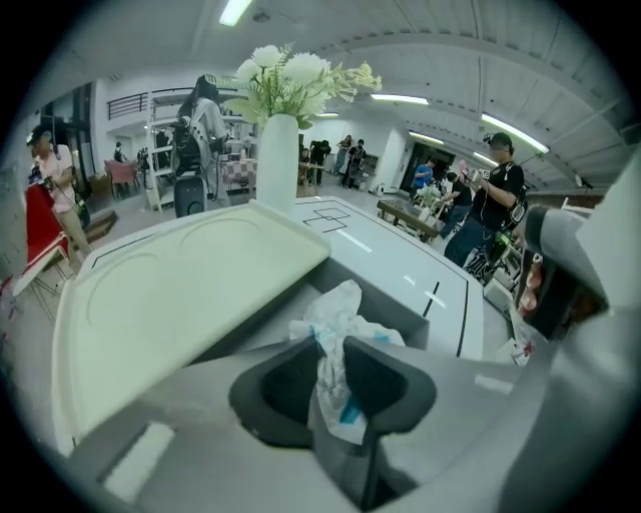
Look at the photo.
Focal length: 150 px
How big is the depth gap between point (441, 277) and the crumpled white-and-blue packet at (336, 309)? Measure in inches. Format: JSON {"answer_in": 6.7}
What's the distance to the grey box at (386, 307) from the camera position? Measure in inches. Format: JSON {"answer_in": 5.3}
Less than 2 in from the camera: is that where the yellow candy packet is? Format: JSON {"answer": null}
